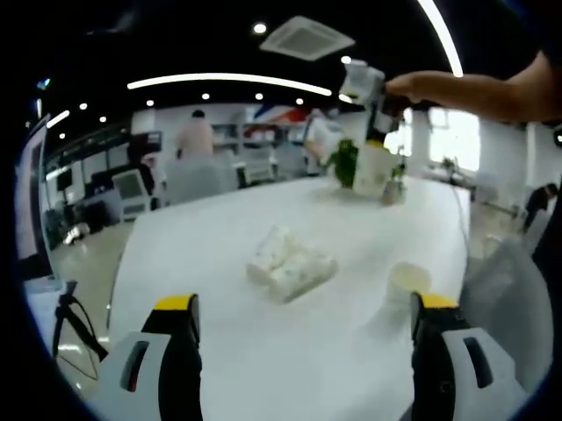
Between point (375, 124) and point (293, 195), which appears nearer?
point (375, 124)

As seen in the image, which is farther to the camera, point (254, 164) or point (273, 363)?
point (254, 164)

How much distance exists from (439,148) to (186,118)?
680.6 cm

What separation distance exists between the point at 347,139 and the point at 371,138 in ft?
2.218

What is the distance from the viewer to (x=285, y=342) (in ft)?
0.778

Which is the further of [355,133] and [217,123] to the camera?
[355,133]

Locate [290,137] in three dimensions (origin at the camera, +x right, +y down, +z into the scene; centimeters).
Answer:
(-31.1, -236.3, 528.0)

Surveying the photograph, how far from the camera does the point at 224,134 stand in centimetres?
457.4

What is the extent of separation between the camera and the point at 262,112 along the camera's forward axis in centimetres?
509.7

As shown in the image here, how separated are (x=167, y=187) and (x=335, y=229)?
3.189ft

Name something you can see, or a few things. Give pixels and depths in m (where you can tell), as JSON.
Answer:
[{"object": "wide white bench", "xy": [263, 324], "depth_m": 0.268}, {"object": "ceiling vent", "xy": [306, 38]}]

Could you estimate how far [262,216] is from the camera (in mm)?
731

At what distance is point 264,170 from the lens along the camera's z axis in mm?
3066

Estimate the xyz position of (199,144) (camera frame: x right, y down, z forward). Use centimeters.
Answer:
(-120.5, -85.7, 188.7)

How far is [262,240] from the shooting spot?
545mm

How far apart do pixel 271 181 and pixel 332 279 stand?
9.657 ft

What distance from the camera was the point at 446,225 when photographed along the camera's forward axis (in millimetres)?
600

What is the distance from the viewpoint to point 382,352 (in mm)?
205
